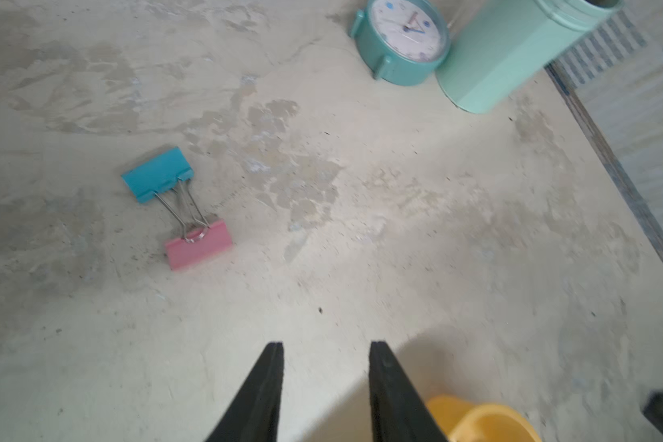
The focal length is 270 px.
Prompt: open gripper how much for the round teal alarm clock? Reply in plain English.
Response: Approximately 11.2 centimetres.

